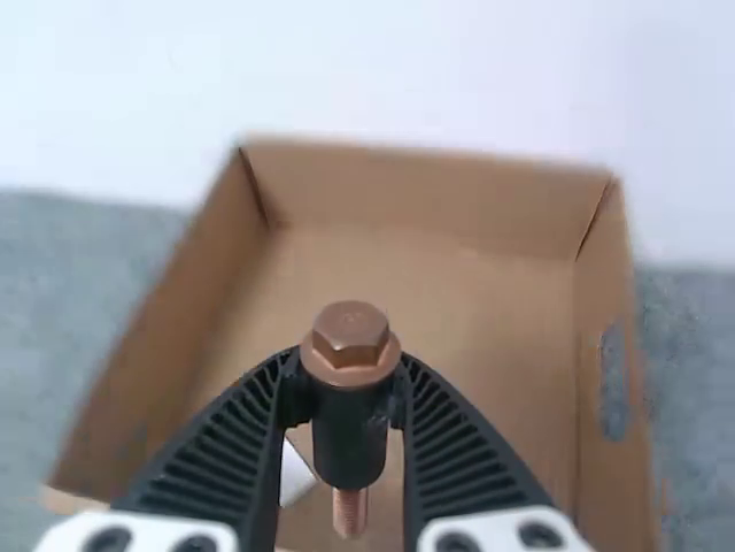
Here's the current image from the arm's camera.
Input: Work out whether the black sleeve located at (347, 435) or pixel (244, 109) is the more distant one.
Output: pixel (244, 109)
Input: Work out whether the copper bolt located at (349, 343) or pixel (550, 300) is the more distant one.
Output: pixel (550, 300)
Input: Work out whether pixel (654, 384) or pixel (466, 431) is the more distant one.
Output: pixel (654, 384)
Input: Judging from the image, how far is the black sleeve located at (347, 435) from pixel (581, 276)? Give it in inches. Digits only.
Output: 8
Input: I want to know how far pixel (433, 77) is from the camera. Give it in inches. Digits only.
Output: 10
